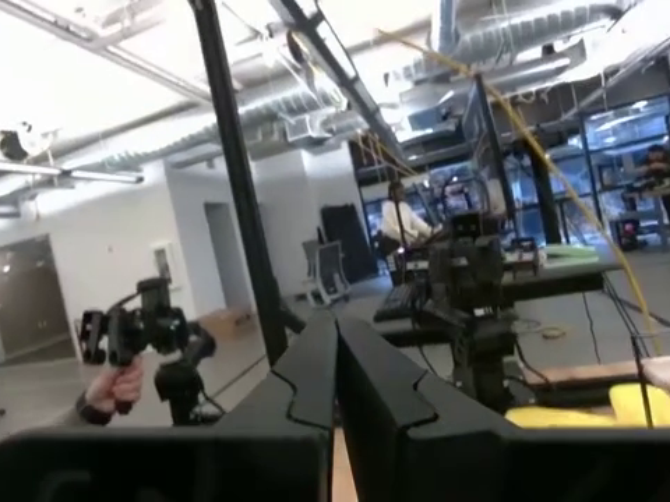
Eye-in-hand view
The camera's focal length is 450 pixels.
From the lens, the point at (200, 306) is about 5.25 m away.
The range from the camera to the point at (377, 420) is 0.07 m.
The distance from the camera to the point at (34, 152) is 4.36 m.
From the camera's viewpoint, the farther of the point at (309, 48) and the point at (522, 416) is the point at (309, 48).
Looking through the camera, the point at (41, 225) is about 4.94 m away.
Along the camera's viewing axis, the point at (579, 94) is 5.17 m out.
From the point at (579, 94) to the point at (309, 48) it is 3.75 m.
